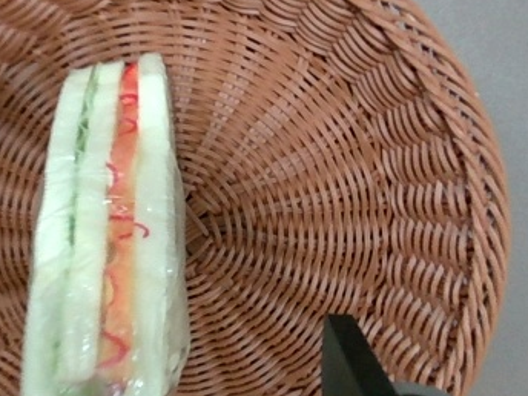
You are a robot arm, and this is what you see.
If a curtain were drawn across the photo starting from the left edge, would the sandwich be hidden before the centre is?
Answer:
Yes
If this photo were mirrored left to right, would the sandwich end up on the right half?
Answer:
Yes
